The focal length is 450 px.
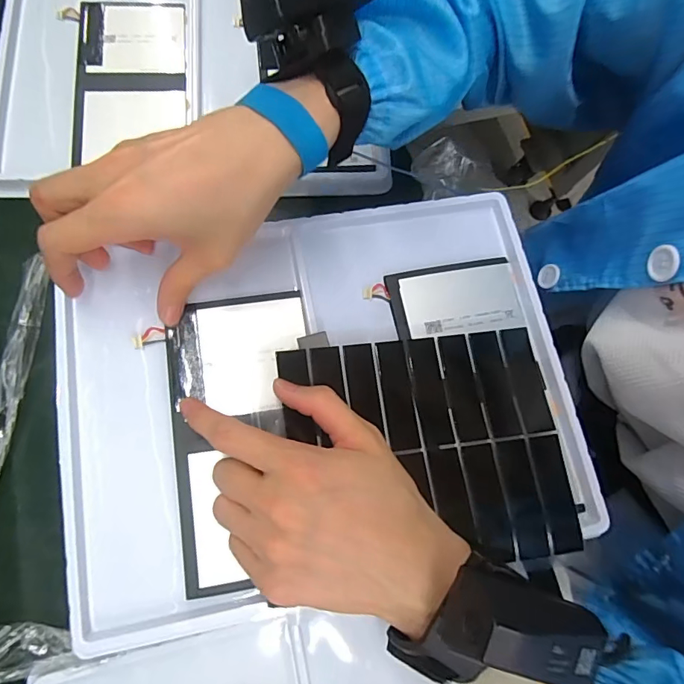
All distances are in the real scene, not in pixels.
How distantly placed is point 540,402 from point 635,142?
0.644 feet

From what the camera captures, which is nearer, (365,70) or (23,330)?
(365,70)

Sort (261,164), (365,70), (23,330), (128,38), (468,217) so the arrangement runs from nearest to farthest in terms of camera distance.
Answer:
(261,164) < (365,70) < (23,330) < (468,217) < (128,38)

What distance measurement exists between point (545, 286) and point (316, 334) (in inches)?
7.86

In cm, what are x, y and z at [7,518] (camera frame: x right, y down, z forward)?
(-22.0, 11.5, 28.0)

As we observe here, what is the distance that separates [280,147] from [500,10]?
181 millimetres

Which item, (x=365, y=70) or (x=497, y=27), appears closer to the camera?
(x=365, y=70)

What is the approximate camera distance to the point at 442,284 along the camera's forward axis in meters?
0.32

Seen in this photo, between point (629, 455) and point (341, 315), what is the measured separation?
218mm

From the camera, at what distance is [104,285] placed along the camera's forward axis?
0.27 meters

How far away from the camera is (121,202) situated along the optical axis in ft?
0.69

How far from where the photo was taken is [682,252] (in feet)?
0.82

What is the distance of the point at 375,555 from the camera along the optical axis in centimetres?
22.5

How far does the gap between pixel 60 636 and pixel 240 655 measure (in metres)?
0.11

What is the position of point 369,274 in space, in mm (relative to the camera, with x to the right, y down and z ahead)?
(18, -49, 320)

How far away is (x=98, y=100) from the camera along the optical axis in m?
0.36

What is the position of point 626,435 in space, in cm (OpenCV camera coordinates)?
(19.6, 6.4, 33.2)

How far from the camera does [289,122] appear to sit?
22.4 centimetres

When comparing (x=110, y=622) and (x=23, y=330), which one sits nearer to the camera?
(x=110, y=622)

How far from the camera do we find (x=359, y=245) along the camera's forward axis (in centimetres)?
32.4

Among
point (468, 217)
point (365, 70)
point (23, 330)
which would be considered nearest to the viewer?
point (365, 70)

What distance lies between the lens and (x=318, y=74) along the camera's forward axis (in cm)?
23.5

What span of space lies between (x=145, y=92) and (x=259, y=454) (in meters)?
0.33
